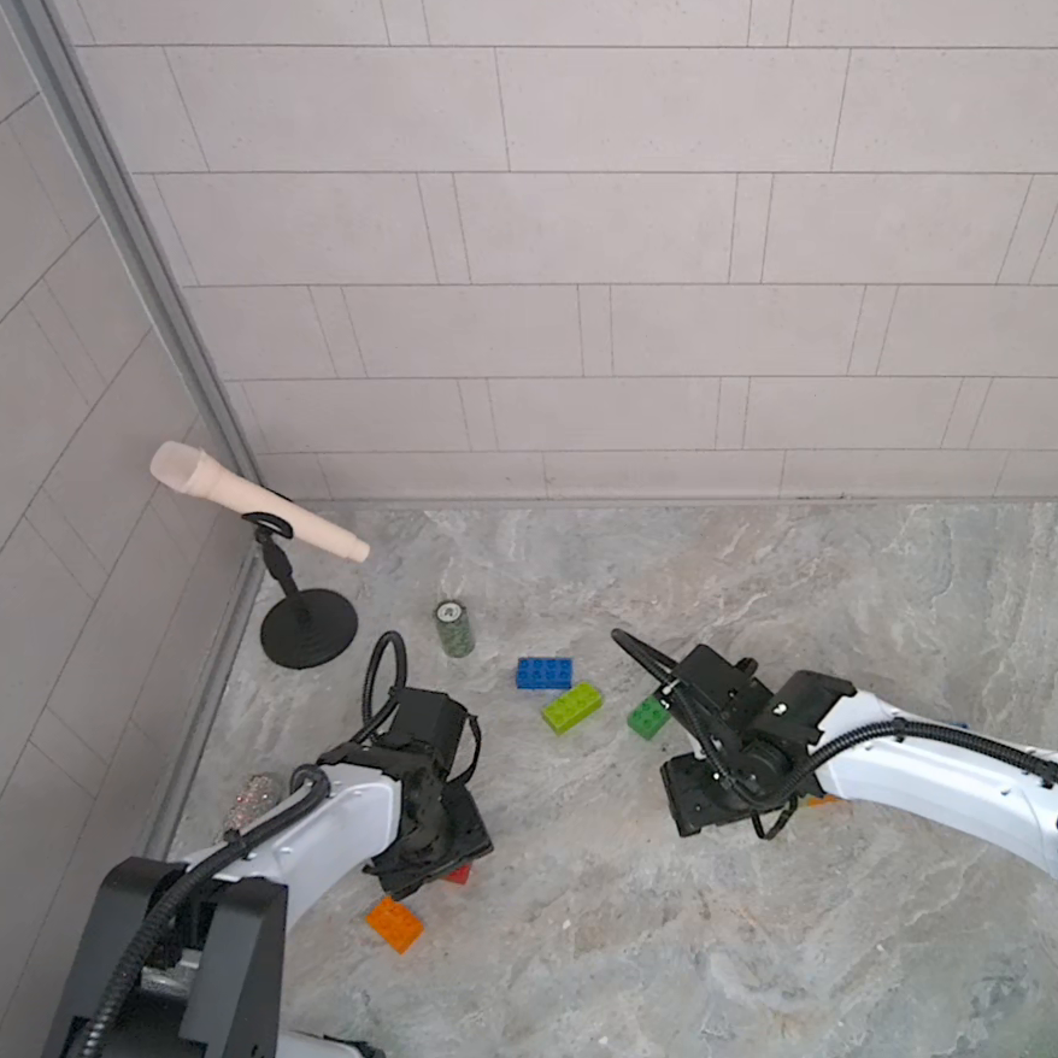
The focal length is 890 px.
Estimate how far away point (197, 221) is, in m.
0.929
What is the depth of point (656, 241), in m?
0.961
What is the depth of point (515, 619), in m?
1.086
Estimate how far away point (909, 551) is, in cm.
117.1
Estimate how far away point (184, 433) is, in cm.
106.1
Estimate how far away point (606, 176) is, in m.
0.909
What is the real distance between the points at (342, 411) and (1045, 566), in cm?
92.1
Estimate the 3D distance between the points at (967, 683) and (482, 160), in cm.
77.7
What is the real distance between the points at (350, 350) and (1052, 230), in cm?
80.4
